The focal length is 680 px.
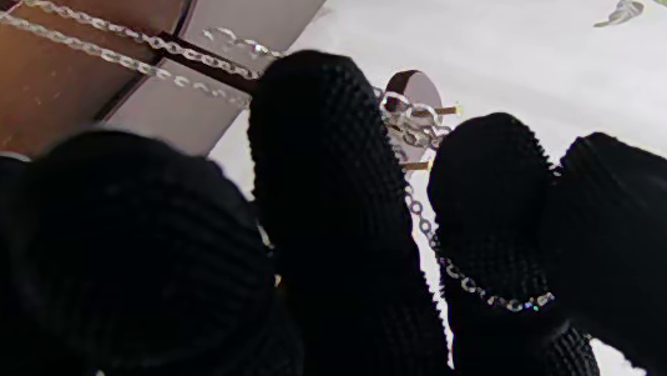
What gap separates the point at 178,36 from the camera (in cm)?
46.8

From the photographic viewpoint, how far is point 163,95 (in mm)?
508

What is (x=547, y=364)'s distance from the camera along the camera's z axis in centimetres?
10.1

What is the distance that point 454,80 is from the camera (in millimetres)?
745

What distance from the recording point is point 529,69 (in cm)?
76.7

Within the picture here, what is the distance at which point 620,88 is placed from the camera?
2.498 feet

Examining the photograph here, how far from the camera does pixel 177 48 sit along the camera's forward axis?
464 millimetres

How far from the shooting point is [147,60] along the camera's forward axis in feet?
1.482
